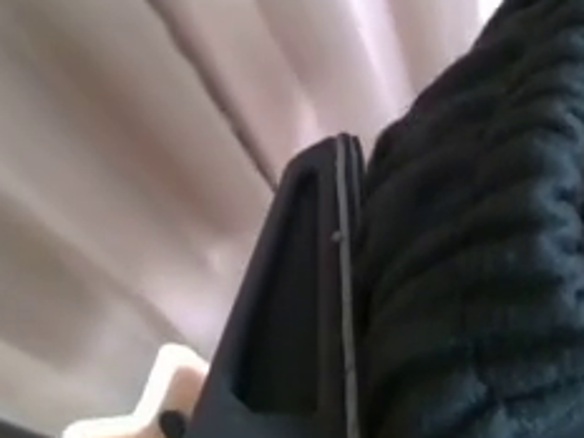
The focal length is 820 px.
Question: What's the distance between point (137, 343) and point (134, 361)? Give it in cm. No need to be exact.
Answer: About 4 centimetres, straight-line.

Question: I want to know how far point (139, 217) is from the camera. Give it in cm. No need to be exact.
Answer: Point (139, 217) sits about 100 centimetres away.

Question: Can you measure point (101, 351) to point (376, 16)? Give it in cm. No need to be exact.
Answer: Around 58 centimetres, point to point.

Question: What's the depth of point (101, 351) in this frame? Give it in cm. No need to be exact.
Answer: Roughly 113 centimetres from the viewpoint.

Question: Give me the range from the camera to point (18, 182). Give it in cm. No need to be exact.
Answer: 83 centimetres from the camera.

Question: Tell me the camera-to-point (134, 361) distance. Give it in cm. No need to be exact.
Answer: I'd estimate 121 centimetres.

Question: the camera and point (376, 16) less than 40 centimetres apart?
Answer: no

